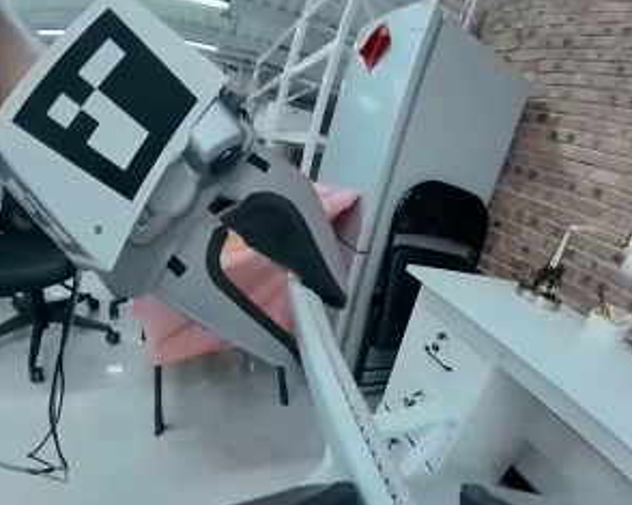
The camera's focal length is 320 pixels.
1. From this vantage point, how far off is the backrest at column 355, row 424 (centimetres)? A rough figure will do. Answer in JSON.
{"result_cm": 11}
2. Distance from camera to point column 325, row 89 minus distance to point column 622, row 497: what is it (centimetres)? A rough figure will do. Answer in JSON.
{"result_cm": 98}
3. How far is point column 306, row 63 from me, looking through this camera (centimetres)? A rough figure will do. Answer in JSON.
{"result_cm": 181}
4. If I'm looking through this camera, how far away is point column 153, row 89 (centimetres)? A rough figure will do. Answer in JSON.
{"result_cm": 14}
